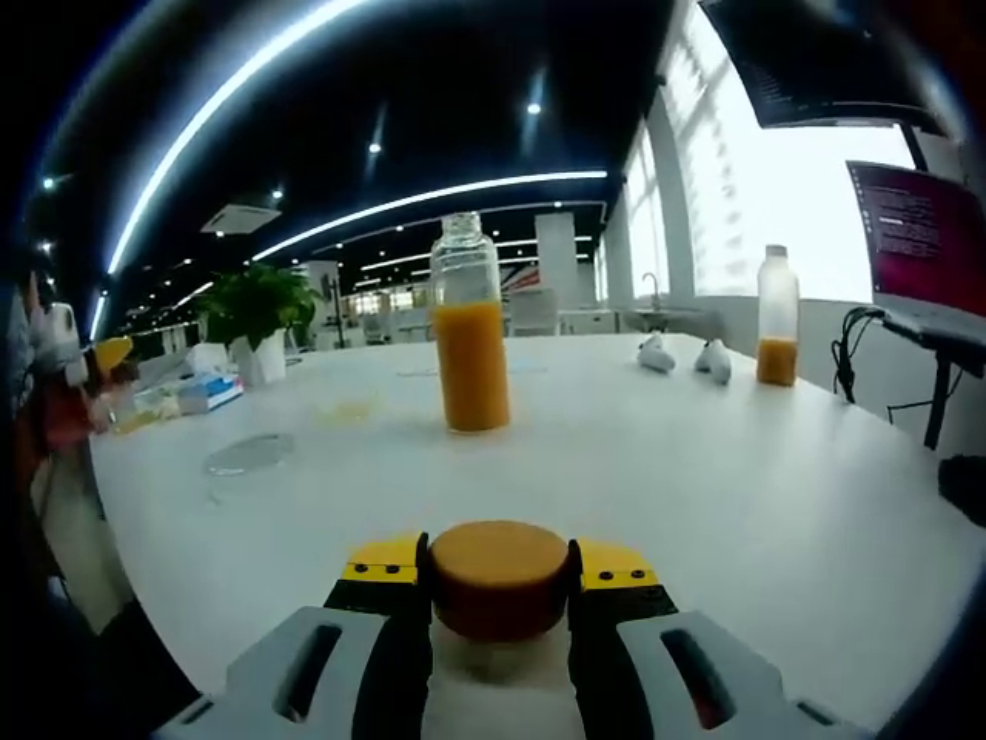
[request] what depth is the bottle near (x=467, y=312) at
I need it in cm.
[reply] Approx. 28.4 centimetres.
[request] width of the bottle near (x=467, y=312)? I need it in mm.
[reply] Approx. 63 millimetres.
